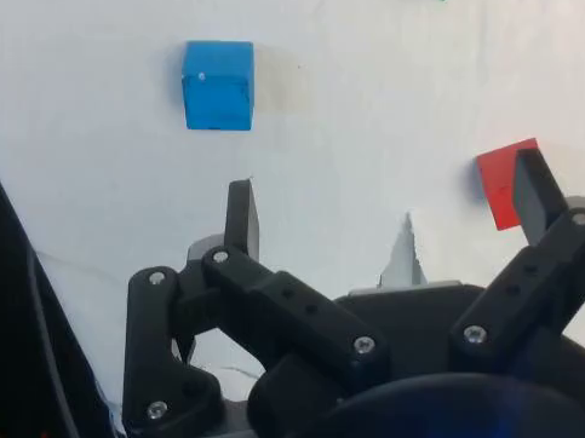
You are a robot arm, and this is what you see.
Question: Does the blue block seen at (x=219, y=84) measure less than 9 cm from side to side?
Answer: yep

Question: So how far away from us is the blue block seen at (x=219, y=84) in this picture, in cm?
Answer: 54.2 cm

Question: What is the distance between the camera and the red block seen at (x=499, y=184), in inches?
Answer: 24.5 in

